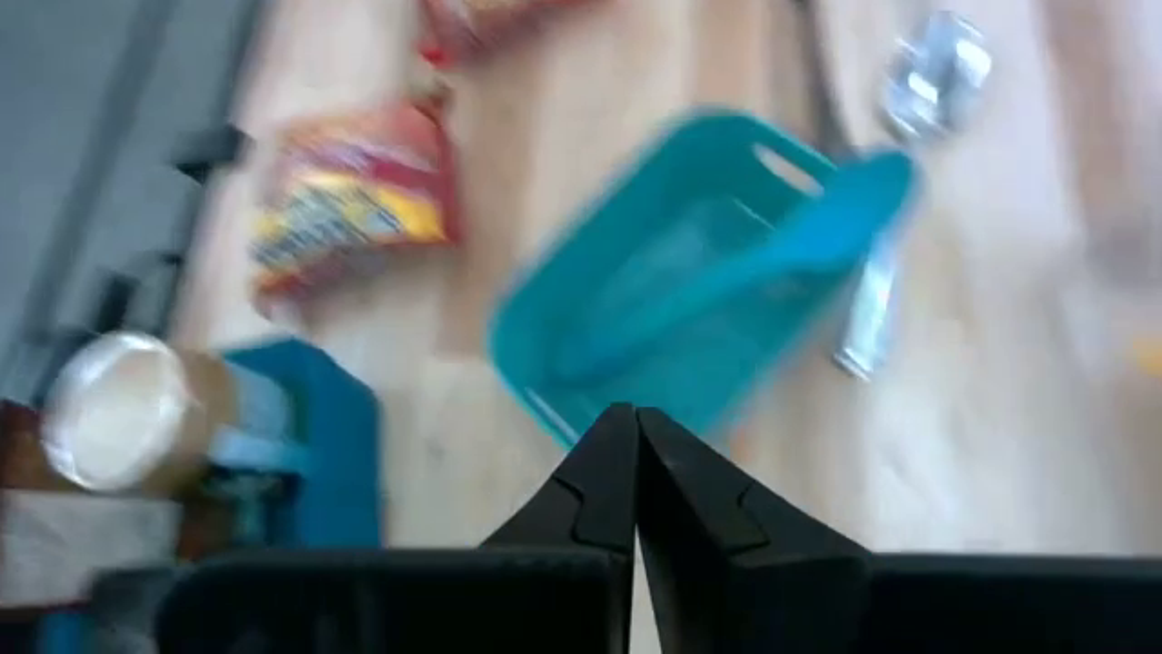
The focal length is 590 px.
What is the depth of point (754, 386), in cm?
26.4
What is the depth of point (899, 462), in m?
0.249
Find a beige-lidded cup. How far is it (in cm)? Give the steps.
Position in the image: (155, 409)
Edges: (172, 346), (172, 495)
Size in the image = 495 − 346 = 149 px
True size ≈ 5.9 cm
Depth = focal length × true size ÷ size in the image = 590 × 5.9 ÷ 149 = 23.4 cm
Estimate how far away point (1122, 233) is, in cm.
25.4
